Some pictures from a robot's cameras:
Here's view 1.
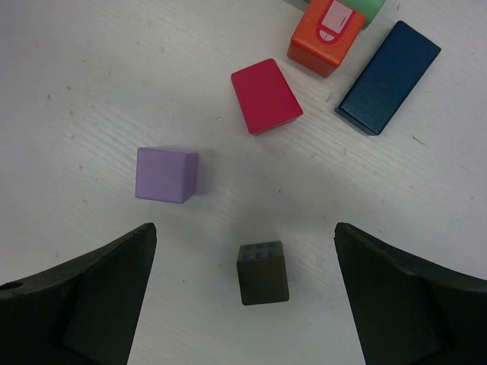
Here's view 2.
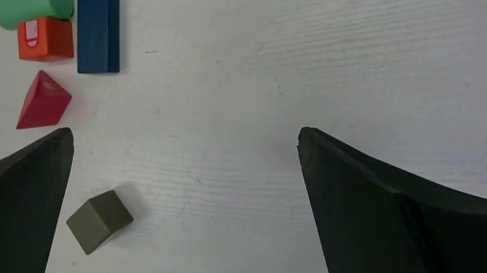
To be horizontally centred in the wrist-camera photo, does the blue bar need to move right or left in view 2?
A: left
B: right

B

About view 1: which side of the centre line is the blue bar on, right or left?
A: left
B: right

B

